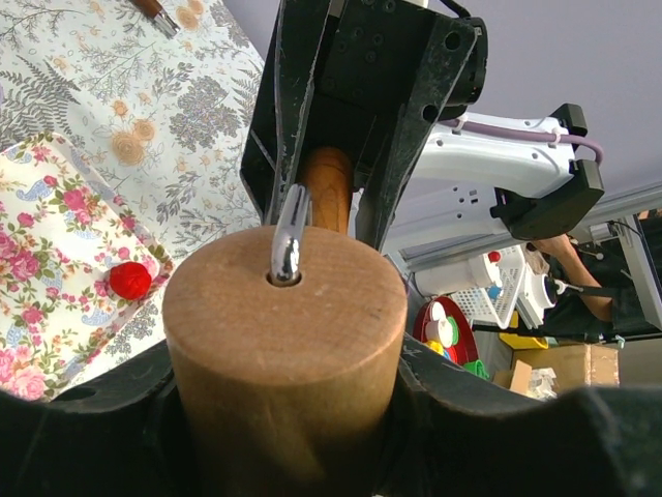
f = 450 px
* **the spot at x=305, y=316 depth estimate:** 6.4 centimetres
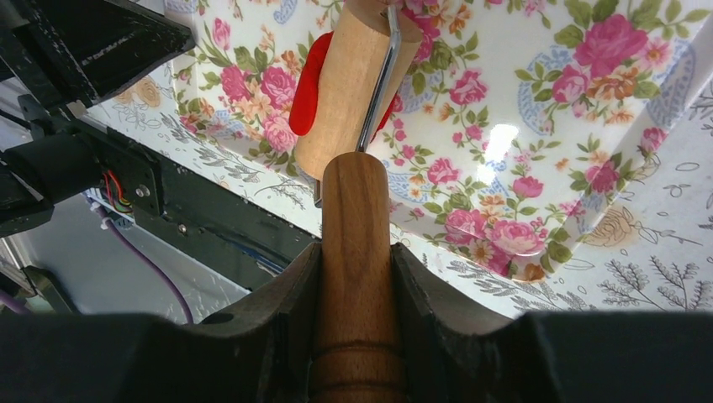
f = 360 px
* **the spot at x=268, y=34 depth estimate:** 23.4 centimetres
